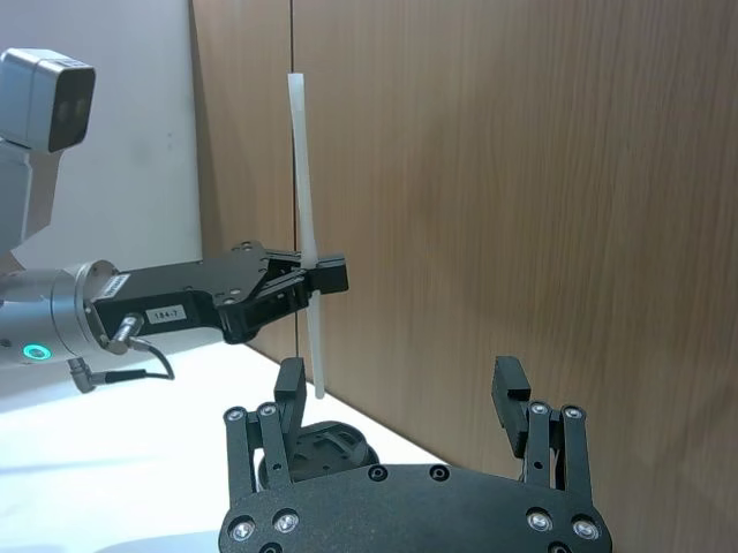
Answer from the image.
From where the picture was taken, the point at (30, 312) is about 24.5 cm away.
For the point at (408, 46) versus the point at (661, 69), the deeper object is the point at (408, 46).
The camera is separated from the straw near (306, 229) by 26.9 cm.
